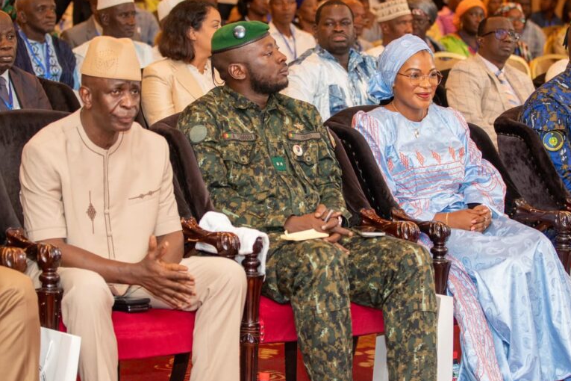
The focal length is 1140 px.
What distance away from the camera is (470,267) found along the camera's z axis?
4.17 metres

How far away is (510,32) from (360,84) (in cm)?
94

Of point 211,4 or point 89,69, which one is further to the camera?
point 211,4

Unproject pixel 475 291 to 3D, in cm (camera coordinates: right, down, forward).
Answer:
(69, 37, 415)

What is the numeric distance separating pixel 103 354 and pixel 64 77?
2892mm

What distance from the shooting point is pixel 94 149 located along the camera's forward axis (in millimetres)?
3591

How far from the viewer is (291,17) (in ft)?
25.2

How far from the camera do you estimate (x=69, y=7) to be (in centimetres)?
1016

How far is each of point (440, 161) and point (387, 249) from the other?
0.73 m

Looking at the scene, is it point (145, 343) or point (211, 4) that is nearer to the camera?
point (145, 343)

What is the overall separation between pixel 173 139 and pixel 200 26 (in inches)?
57.2

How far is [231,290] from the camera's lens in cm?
354

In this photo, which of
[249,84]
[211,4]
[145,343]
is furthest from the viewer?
[211,4]

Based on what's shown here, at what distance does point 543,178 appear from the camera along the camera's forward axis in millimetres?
4739

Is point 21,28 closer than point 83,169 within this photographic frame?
No

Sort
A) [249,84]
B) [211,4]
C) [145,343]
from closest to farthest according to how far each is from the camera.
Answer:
[145,343] < [249,84] < [211,4]

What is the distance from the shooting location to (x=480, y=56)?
20.2ft

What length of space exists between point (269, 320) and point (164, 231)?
459 mm

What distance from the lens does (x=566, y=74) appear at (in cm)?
501

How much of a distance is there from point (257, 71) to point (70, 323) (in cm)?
127

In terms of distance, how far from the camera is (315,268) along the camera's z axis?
3.65m

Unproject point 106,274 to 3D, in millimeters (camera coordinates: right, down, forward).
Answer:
(-537, 252, 3452)

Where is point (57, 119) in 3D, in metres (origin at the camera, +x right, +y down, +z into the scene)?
(-0.79, -0.25, 3.99)
